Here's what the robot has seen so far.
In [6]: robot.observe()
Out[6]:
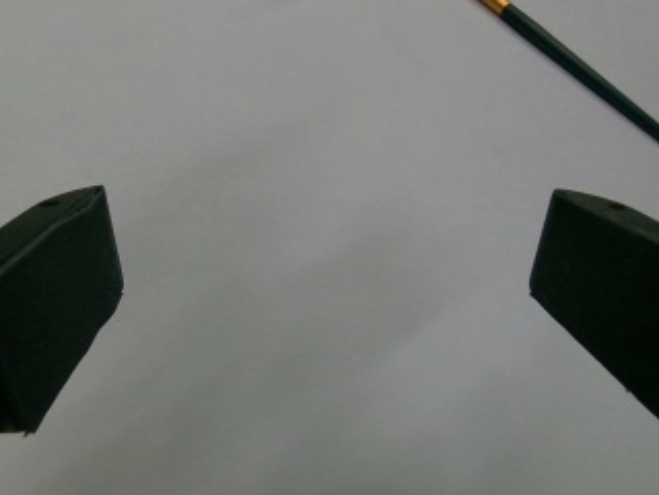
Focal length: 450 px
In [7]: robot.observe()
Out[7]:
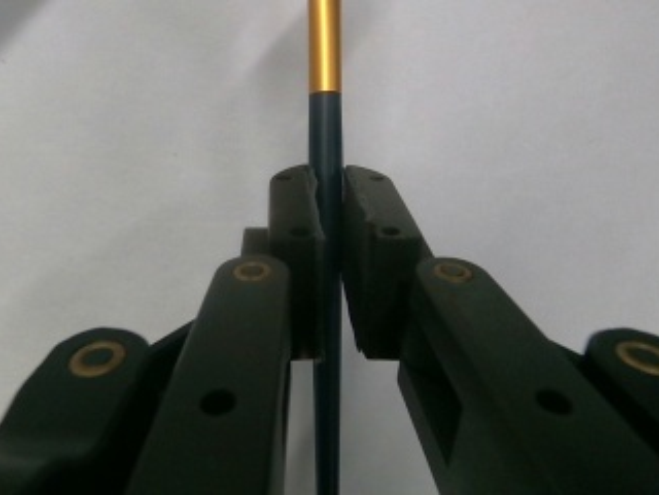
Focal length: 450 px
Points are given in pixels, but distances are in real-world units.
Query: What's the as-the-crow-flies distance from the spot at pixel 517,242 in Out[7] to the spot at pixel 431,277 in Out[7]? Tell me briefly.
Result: Roughly 7.5 centimetres in a straight line.
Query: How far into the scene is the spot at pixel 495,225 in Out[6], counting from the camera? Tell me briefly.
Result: Somewhere near 19.3 centimetres.
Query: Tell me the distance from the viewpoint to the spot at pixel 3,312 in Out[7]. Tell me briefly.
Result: Estimated at 12.1 centimetres.
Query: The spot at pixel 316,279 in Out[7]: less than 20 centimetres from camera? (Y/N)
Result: Y
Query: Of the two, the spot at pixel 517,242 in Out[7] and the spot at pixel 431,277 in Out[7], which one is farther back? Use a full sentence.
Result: The farther one is the spot at pixel 517,242 in Out[7].
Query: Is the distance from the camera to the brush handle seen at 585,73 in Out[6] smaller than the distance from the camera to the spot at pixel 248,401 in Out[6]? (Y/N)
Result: N
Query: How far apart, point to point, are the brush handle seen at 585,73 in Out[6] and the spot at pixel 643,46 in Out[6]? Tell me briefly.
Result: Roughly 4.9 centimetres in a straight line.
